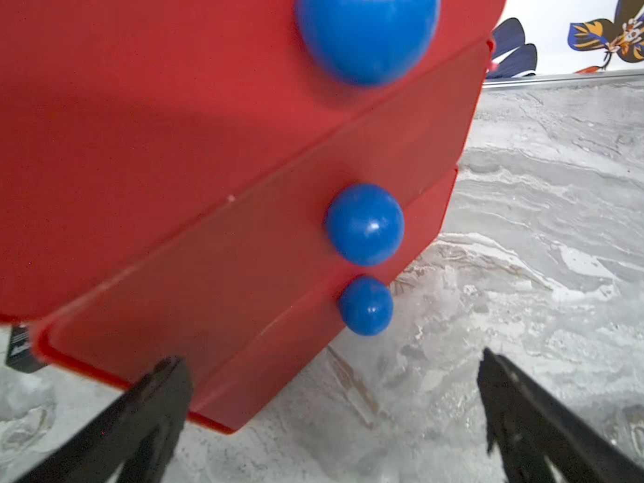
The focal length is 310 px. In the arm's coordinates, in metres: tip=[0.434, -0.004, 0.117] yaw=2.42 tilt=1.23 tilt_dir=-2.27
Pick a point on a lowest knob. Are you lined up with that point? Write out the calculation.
Lowest knob: at (365, 307)
Where the gripper would land if lowered vertically: (347, 440)
Error right in the image ≈ 0.012 m
Error up in the image ≈ 0.047 m
Image right, in the arm's axes = (cos(yaw), sin(yaw)) = (cos(2.42), sin(2.42)) = (-0.751, 0.661)
Image up, in the arm's axes = (-sin(yaw), cos(yaw)) = (-0.661, -0.751)
Move = error right × image right + error up × image up = 0.012 × (-0.751, 0.661) + 0.047 × (-0.661, -0.751) = (-0.040, -0.027) m
Target = tip + move = (0.434, -0.004) + (-0.040, -0.027) = (0.394, -0.031) m
Length of the move = √((-0.040)² + (-0.027)²) = 0.048 m
Lined up (within 0.02 m)? 0.048 ≥ 0.02, so no
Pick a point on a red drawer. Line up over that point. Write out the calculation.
Red drawer: at (138, 127)
Where the gripper would land if lowered vertically: (347, 440)
Error right in the image ≈ -0.035 m
Error up in the image ≈ 0.023 m
Image right, in the arm's axes = (cos(yaw), sin(yaw)) = (cos(2.42), sin(2.42)) = (-0.751, 0.661)
Image up, in the arm's axes = (-sin(yaw), cos(yaw)) = (-0.661, -0.751)
Move = error right × image right + error up × image up = -0.035 × (-0.751, 0.661) + 0.023 × (-0.661, -0.751) = (0.011, -0.040) m
Target = tip + move = (0.434, -0.004) + (0.011, -0.040) = (0.445, -0.044) m
Length of the move = √(0.011² + (-0.040)²) = 0.041 m
Lined up to begin with (within 0.02 m)? 0.041 ≥ 0.02, so no
